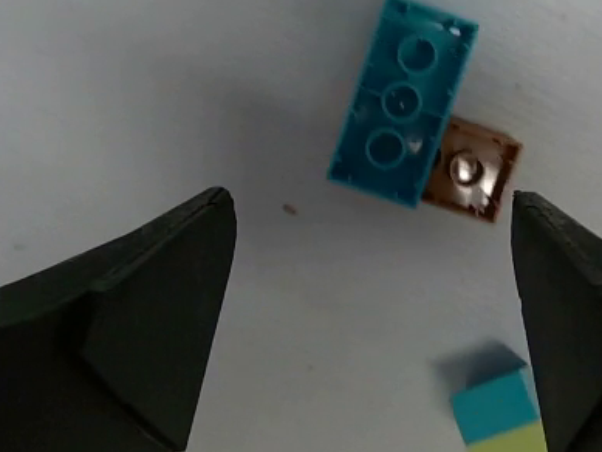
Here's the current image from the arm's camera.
(1) Is the cyan lego at (423, 44) misaligned with the gripper's forward direction by a distance of more than 3 centimeters? Write 1 for yes and 0 for no.
Solution: 0
(2) For the gripper to distance itself from the small orange lego at (477, 157), does it need to move left or right?
Solution: left
(3) Toward the cyan lego at (423, 44), does the small orange lego at (477, 157) need to move up or down in the image?
Solution: up
